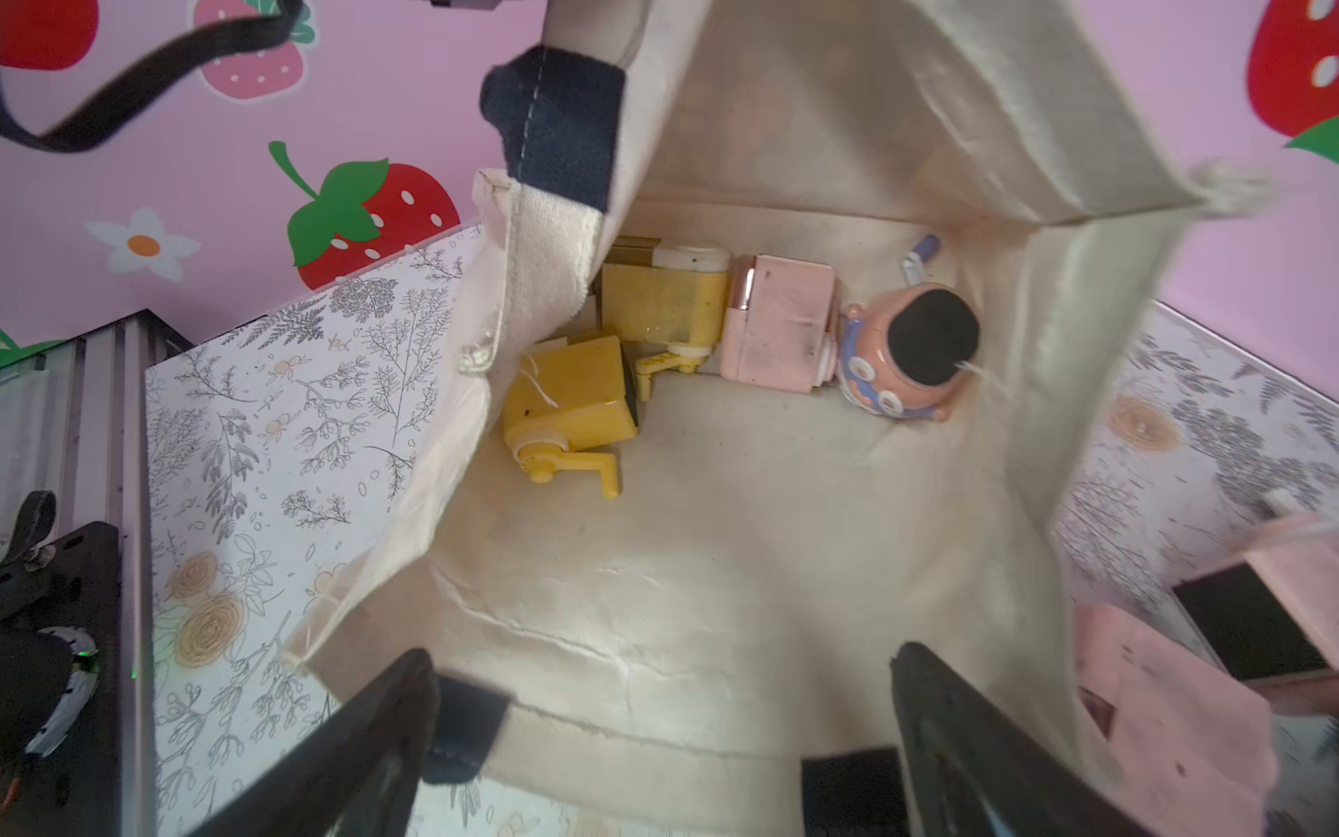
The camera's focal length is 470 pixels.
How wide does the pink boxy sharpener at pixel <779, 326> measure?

approximately 0.062 meters

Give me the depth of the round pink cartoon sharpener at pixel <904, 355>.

approximately 0.249 meters

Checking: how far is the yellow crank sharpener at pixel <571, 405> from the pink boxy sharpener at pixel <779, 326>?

approximately 0.135 meters

